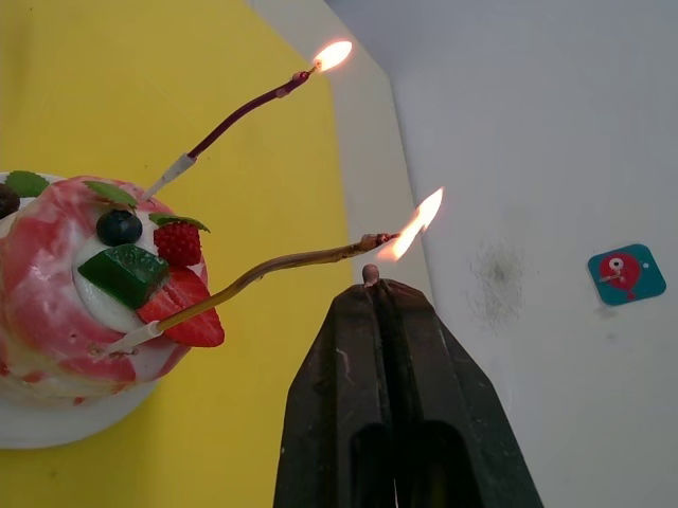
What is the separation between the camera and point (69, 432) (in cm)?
17.4

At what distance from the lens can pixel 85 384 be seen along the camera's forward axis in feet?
0.482

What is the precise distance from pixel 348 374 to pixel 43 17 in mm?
292

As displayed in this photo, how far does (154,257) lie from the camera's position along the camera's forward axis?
0.148 meters

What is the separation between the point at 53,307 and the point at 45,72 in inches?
6.61

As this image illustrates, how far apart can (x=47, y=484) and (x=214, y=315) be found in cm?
10.3

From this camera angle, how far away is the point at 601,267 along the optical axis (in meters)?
0.545

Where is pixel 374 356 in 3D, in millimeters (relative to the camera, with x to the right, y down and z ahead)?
(6, 17, 69)

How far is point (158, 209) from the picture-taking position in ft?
0.591

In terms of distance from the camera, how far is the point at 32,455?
173 millimetres

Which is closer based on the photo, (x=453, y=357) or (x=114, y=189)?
(x=453, y=357)

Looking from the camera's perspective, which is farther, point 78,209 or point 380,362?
point 78,209

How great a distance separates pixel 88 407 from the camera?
0.181 m

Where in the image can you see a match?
[369,275]

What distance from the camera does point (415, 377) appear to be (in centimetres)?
6.4

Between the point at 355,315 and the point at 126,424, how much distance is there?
18.5cm

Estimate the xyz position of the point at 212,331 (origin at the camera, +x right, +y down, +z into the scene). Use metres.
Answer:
(-0.049, 0.031, 0.162)

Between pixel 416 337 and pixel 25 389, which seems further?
pixel 25 389
